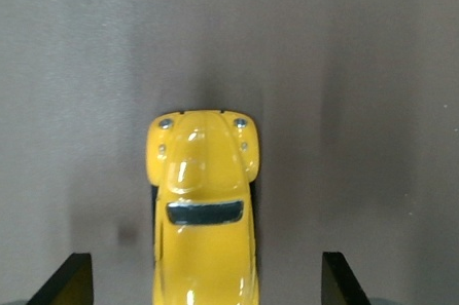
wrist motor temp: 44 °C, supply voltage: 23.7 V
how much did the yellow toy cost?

Can't tell, since nothing in the photo shows its price.

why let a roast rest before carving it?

Resting lets the juices settle back through the meat, so less runs out when you cut it.

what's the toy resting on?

It's resting on a plain grey surface.

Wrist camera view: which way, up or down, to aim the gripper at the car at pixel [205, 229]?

Up

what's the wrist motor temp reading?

44 °C

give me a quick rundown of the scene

A glossy yellow toy car with a dark windshield is seen from above, with its rear end cut off by the bottom edge of the frame. The surface around it is grey and mostly bare, with a few tiny light specks on the right. Two dark gripper fingers poke in at the bottom, one on each side of the car.

